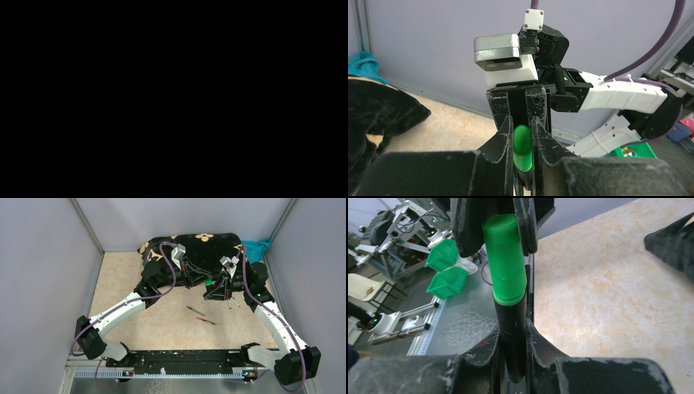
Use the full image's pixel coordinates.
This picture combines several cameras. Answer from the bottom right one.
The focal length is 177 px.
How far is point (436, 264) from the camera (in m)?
0.873
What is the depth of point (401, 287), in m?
3.533
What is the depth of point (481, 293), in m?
0.762
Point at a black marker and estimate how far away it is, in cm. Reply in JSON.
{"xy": [510, 320], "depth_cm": 9.4}
